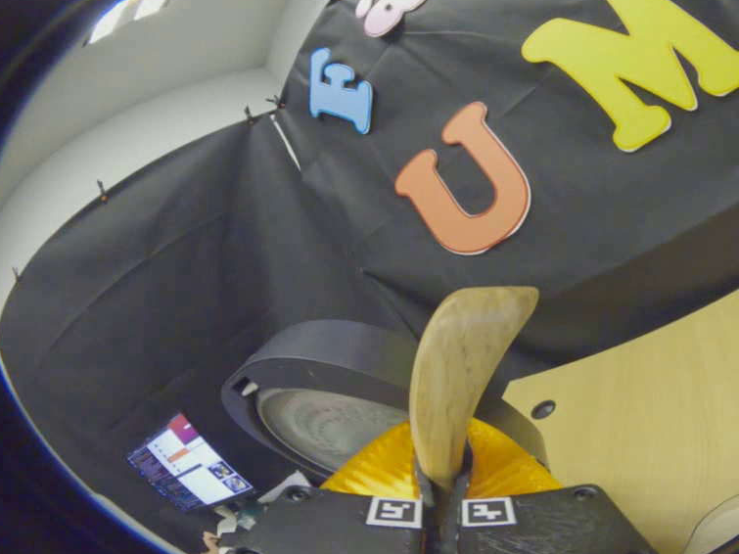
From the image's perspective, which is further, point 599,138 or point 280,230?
point 280,230

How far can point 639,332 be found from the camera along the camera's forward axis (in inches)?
19.03

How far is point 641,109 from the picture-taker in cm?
30.6

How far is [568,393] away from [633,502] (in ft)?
1.090

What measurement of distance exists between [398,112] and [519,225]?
0.421 metres

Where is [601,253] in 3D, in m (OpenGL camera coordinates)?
(0.428, 0.060, -0.488)

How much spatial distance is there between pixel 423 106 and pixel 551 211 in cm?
39.0

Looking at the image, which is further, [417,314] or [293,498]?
[417,314]

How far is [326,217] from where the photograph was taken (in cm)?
107.4

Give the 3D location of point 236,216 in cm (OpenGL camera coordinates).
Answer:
(-45.9, 23.1, -101.1)

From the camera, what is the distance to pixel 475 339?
8.3 centimetres

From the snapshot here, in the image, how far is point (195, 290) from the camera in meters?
0.896

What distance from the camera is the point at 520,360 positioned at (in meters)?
0.777

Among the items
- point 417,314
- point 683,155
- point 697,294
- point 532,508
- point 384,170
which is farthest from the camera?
point 417,314

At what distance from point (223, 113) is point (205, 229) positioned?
40.79 inches

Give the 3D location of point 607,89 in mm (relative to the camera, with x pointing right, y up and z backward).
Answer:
(357, 366, -331)

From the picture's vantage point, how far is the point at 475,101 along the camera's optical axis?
53.7 centimetres

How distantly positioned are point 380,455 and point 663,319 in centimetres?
66.3

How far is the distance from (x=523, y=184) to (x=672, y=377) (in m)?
0.486

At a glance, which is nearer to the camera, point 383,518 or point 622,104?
point 383,518

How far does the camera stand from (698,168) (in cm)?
27.6

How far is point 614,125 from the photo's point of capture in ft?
1.188

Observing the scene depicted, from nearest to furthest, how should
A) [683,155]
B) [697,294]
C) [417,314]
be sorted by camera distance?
[683,155] < [697,294] < [417,314]
